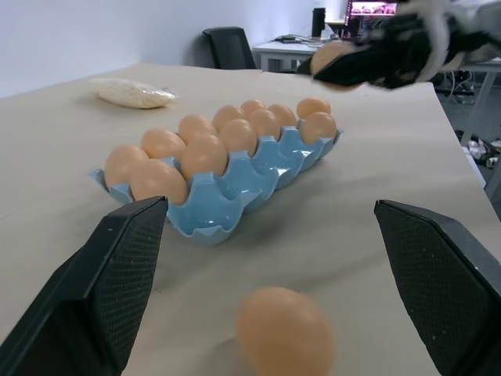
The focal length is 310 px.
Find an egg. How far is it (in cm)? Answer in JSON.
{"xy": [284, 332], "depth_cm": 13.0}
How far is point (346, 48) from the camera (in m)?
0.27
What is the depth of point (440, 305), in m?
0.07
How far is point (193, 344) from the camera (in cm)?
15.9
